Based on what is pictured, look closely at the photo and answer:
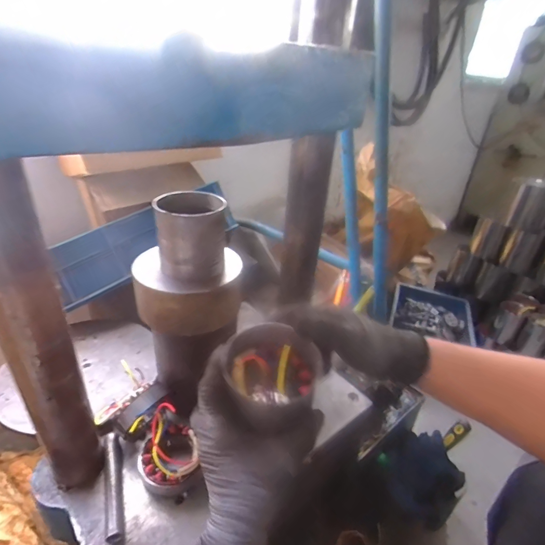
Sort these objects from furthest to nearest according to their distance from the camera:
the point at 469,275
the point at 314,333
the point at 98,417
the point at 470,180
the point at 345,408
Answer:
the point at 470,180 > the point at 469,275 > the point at 345,408 > the point at 98,417 > the point at 314,333

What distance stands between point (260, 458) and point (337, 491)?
57.0cm

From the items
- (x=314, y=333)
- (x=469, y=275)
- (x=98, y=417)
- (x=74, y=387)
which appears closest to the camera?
(x=314, y=333)

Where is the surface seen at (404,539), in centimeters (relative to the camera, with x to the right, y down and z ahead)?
(27.0, 54.6, 73.1)

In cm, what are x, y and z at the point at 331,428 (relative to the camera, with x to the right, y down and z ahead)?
(9.3, 24.8, 56.7)

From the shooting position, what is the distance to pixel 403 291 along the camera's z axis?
1.54 metres

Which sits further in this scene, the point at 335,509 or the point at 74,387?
the point at 335,509

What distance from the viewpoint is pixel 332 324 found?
35.9 centimetres

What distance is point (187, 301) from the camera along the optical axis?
0.44 meters

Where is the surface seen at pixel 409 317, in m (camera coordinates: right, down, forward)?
(0.544, 0.180, 1.433)

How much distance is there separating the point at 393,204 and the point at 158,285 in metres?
0.94

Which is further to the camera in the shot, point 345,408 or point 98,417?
point 345,408

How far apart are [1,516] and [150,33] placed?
745 millimetres

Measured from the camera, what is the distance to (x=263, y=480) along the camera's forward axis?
316 mm

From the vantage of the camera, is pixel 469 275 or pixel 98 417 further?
pixel 469 275

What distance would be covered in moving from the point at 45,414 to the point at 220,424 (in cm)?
22.5

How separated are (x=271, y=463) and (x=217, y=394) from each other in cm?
7.7

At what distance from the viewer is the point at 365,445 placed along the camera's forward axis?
29.74 inches

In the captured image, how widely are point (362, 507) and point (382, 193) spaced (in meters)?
0.66

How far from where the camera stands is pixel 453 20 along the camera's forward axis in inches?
57.84

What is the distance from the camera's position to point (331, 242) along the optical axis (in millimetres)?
1394

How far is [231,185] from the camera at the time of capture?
1.23 meters

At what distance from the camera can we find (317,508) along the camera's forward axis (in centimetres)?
75.8
